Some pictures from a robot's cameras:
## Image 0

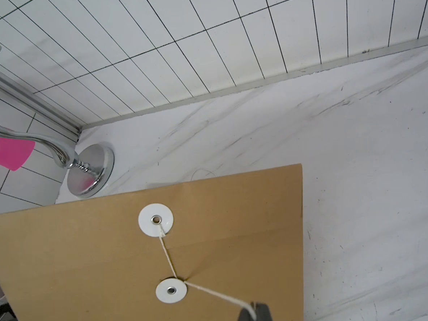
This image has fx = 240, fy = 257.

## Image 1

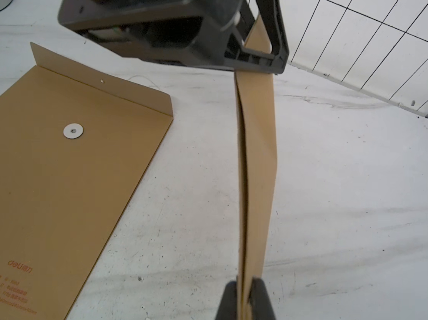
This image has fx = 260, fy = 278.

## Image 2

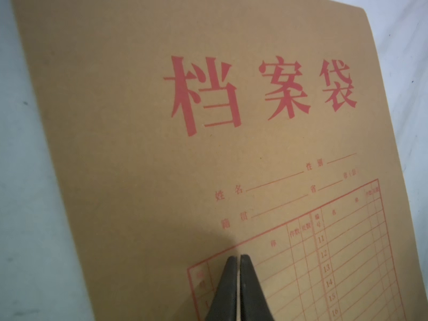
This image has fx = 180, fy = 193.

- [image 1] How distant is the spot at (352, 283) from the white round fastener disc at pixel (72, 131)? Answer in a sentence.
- It comes to 46.4 cm.
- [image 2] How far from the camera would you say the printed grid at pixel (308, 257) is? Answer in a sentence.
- That's 11.1 cm.
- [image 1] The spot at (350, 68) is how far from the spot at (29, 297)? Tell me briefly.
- Roughly 65.4 cm in a straight line.
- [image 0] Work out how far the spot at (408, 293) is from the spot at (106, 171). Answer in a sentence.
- They're about 70.7 cm apart.
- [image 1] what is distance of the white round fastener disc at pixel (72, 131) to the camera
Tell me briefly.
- Approximately 41.9 cm.
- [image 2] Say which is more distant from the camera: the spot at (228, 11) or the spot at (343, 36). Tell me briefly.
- the spot at (343, 36)
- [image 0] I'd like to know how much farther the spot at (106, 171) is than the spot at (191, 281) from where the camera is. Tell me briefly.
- Something like 51.0 cm.
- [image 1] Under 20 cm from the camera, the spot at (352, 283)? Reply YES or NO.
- NO
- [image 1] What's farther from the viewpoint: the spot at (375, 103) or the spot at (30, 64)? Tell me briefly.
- The spot at (375, 103), I'd say.
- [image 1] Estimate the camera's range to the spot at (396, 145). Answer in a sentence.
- That's 51.4 cm.
